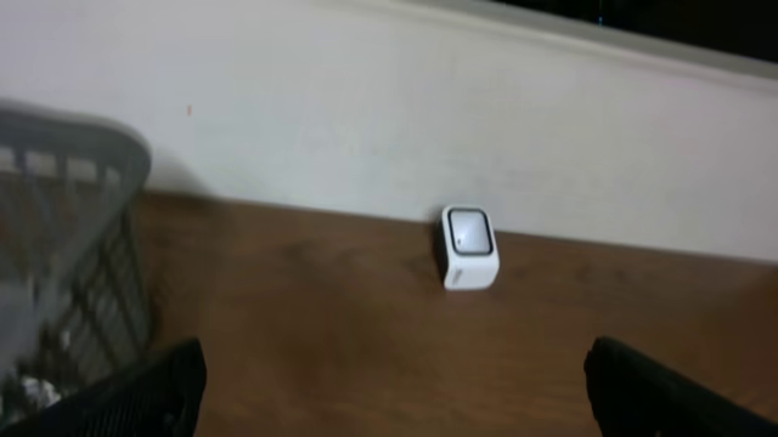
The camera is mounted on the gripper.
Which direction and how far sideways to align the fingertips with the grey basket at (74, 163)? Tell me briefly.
Something like 29.5 centimetres left.
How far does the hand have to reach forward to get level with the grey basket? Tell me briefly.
Roughly 27.7 centimetres.
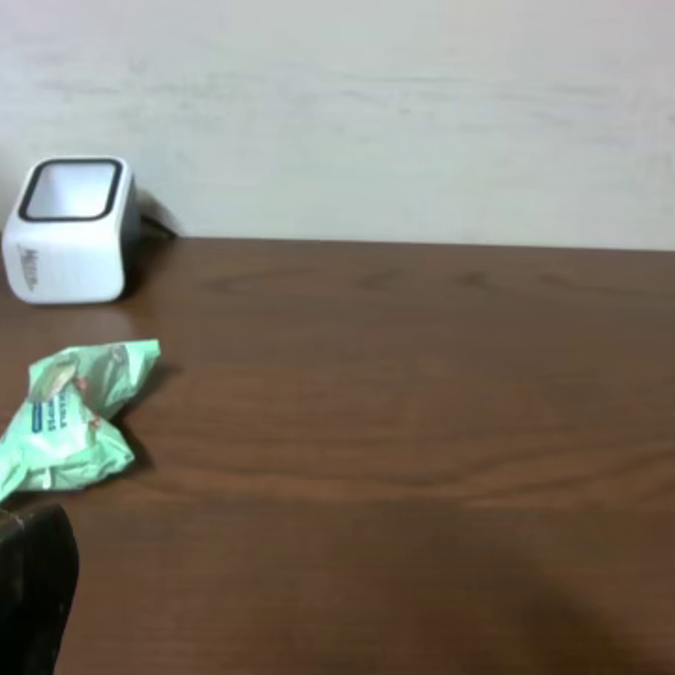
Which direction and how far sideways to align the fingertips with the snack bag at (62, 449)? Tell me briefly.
Something like 15.7 centimetres left.
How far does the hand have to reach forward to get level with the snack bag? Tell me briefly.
Roughly 17.8 centimetres.
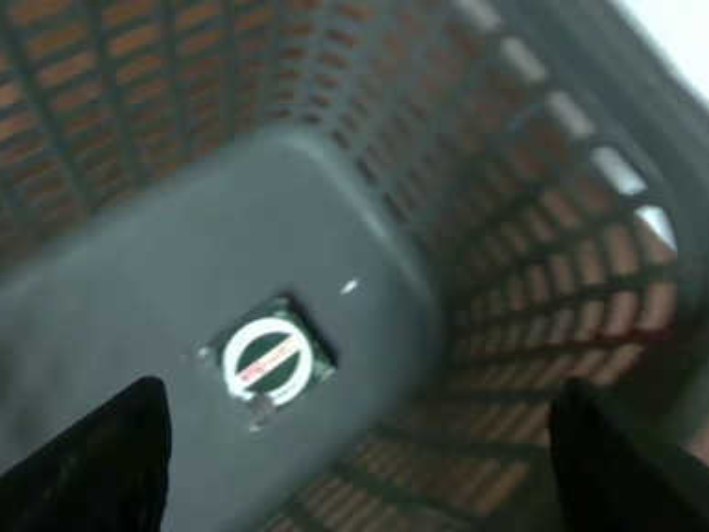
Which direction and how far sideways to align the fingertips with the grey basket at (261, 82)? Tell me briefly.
Something like 6.5 centimetres left.
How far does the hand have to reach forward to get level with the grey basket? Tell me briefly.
Roughly 33.2 centimetres.
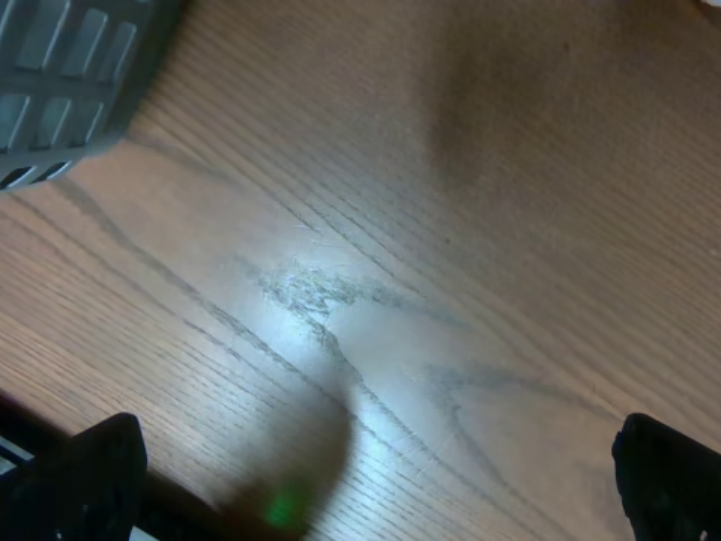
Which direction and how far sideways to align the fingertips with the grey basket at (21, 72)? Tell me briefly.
Something like 11.5 centimetres left.
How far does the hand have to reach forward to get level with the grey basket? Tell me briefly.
Roughly 9.9 centimetres.
